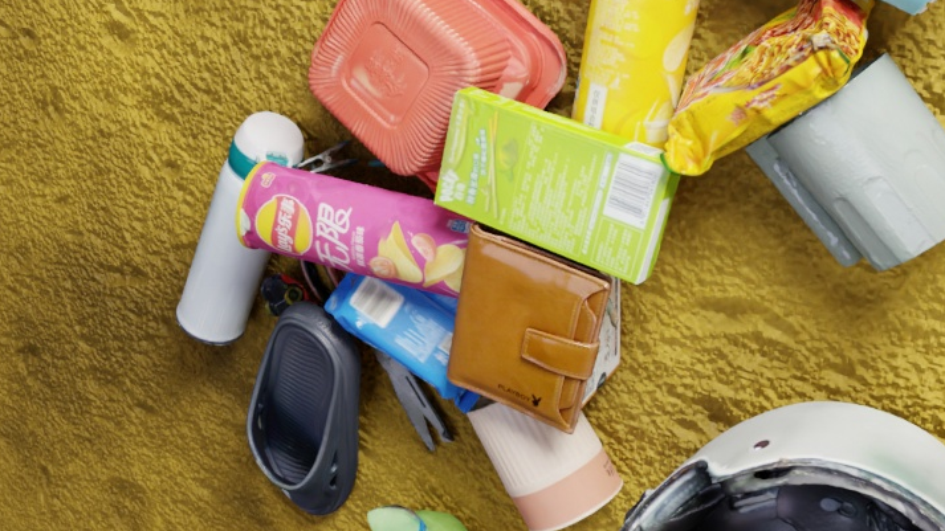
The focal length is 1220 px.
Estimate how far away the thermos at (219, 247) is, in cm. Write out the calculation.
Opposite edges: (280, 114), (203, 342)
True span parallel to the image plane ≈ 21.2 cm
Apparent span = √((280 - 203)² + (342 - 114)²) = 241 px
Distance = focal length × true span / apparent span = 1220 × 21.2 / 241 = 107.3 cm
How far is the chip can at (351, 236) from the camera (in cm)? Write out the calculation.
Opposite edges: (238, 199), (464, 254)
True span parallel to the image plane ≈ 17.6 cm
Apparent span = √((464 - 238)² + (254 - 199)²) = 233 px
Distance = focal length × true span / apparent span = 1220 × 17.6 / 233 = 92.2 cm
